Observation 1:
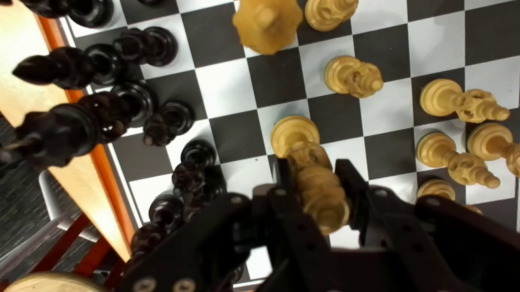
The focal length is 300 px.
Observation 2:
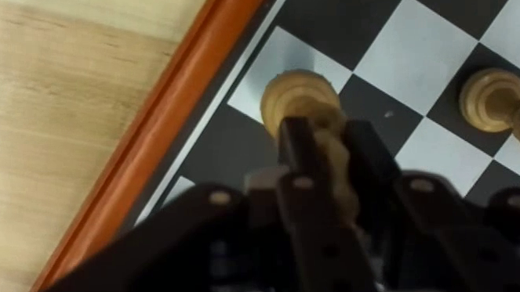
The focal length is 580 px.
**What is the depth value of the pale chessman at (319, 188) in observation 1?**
0.141 m

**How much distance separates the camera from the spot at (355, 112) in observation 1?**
0.234 m

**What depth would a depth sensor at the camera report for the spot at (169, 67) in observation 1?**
0.226 m

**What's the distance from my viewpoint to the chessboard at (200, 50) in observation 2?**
0.244 m

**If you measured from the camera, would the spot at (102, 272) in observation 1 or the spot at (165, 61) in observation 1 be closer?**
the spot at (165, 61) in observation 1

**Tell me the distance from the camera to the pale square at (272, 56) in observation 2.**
0.245 m

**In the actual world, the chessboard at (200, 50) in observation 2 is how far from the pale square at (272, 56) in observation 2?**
0.031 m

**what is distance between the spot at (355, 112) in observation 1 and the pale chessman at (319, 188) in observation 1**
0.114 m

